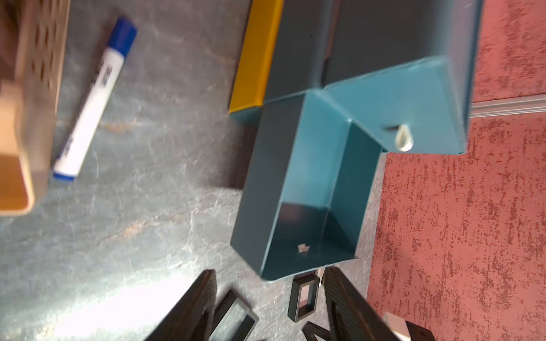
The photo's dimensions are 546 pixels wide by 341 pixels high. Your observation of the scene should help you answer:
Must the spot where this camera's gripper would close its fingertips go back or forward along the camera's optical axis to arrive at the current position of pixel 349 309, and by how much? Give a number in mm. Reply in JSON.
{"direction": "back", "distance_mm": 27}

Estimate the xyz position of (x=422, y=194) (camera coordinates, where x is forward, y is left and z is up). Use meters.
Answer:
(0.649, -0.514, -0.081)

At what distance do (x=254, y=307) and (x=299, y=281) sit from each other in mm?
106

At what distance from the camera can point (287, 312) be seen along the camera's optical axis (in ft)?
1.27

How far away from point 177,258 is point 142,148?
12.9cm

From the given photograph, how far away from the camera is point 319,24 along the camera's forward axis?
0.16 meters

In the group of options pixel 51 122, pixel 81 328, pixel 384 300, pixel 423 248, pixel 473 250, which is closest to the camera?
pixel 51 122

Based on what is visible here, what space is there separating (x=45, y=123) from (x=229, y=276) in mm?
258

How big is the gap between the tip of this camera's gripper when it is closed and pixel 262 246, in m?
0.07

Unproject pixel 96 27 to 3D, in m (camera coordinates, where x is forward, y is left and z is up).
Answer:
(0.174, 0.159, 0.121)

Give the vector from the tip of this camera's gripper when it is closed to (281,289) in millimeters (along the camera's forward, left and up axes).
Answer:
(277, -21, -169)

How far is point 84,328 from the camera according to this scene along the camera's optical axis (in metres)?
0.18

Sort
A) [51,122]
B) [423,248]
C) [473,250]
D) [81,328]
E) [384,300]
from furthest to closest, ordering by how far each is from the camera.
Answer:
1. [384,300]
2. [423,248]
3. [473,250]
4. [81,328]
5. [51,122]

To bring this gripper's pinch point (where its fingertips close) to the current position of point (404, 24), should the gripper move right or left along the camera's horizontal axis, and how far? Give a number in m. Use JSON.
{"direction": "right", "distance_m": 0.078}

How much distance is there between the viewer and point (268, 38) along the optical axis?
215mm

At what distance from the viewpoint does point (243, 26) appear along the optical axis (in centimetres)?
27.4

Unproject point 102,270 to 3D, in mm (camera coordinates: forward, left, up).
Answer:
(190, 167, -94)

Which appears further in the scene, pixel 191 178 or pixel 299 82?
pixel 191 178

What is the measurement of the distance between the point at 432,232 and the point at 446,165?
20.7 cm

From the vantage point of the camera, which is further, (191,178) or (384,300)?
(384,300)

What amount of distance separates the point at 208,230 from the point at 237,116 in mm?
151

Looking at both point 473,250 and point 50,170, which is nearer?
point 50,170

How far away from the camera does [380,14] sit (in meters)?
0.12

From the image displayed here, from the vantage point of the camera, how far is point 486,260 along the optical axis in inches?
20.73

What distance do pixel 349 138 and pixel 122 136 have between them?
308 millimetres

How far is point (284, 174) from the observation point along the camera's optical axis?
0.16 m

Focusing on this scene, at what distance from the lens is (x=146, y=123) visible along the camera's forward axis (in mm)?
205
